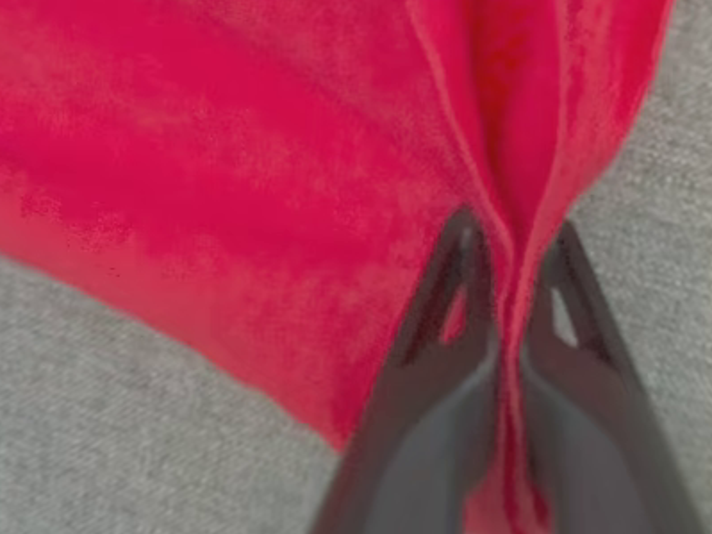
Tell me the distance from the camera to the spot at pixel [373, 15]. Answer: roughly 11.4 cm
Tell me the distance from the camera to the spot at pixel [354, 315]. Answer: roughly 12.2 cm
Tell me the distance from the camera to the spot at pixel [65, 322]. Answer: roughly 14.5 cm
